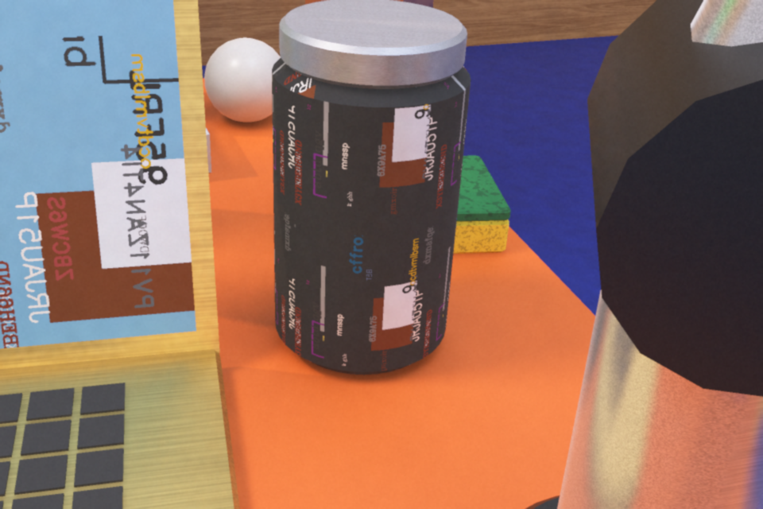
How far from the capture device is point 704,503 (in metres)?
0.20

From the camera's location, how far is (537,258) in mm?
481

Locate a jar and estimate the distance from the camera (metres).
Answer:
(366, 180), 0.333 metres

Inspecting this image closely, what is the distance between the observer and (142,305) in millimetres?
364

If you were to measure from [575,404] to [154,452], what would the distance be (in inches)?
6.72

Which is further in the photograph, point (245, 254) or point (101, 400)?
point (245, 254)

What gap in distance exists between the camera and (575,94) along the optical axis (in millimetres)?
3112

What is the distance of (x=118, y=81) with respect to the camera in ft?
1.11

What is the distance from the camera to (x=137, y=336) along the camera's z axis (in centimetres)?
36.7

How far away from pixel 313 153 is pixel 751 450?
0.633 feet

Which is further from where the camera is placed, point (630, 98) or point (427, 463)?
point (427, 463)

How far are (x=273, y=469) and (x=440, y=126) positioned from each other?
141 millimetres

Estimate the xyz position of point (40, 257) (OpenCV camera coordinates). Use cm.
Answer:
(-13.2, 0.1, 34.9)

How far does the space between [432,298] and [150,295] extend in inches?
4.54

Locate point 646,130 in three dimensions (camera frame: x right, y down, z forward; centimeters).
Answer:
(4.6, -2.1, 15.5)

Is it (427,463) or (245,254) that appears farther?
(245,254)

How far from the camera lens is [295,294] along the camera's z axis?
37.2 centimetres

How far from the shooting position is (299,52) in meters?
0.32
